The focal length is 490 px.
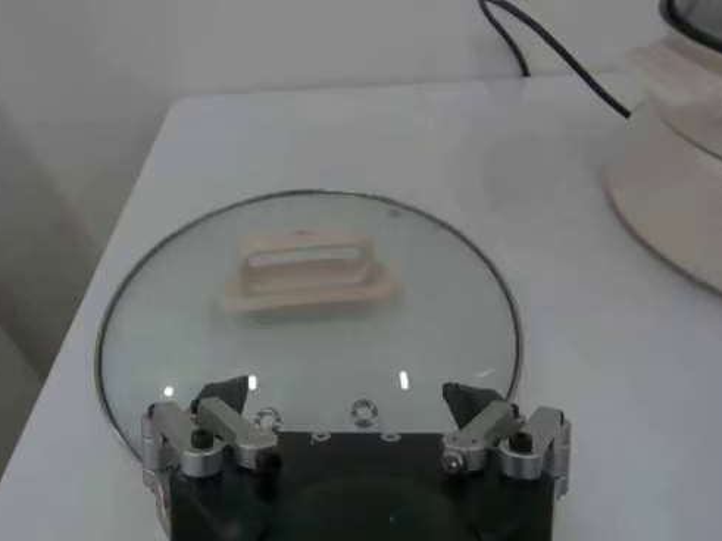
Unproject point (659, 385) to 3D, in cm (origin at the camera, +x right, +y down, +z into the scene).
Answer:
(17.7, 6.9, 30.0)

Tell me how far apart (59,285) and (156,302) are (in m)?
0.557

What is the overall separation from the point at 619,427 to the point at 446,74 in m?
0.487

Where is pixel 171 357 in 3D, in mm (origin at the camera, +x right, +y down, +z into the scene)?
(-119, 55, 294)

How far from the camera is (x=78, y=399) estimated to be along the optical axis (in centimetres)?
27.7

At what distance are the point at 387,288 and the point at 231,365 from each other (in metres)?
0.108

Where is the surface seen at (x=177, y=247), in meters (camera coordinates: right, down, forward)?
(-0.146, -0.018, 0.372)

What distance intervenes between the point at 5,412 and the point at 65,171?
1.155ft

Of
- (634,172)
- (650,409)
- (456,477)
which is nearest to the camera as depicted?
(456,477)

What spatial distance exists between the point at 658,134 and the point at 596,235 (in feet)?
0.276

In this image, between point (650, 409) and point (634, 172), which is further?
point (634, 172)

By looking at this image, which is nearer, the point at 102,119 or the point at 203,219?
the point at 203,219

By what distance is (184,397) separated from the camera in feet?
0.902

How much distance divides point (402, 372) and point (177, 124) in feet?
1.346

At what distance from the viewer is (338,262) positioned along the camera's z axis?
30.1 cm

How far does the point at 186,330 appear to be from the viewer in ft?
1.020

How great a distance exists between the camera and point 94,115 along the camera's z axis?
1.938 feet

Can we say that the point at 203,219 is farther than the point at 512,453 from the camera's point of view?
Yes

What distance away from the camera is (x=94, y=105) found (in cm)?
58.3

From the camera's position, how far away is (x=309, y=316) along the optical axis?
0.322 meters

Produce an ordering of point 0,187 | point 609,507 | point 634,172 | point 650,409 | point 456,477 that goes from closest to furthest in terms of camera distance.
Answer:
point 456,477 < point 609,507 < point 650,409 < point 634,172 < point 0,187

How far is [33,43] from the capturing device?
52.7cm

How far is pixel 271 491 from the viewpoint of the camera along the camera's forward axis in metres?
0.135
